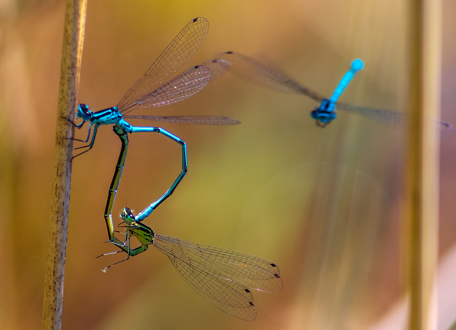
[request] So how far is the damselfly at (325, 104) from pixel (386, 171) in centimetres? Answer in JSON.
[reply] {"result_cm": 2}
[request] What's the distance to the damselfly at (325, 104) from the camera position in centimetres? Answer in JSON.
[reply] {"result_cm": 5}
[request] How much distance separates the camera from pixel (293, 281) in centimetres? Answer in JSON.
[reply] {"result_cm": 6}
